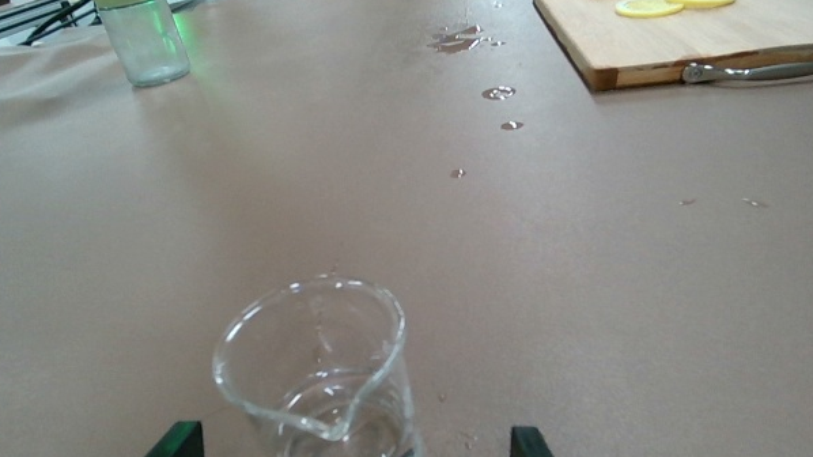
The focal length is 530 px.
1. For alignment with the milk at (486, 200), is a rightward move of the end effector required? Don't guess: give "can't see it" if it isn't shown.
can't see it
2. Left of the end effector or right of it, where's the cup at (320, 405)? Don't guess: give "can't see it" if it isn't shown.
Left
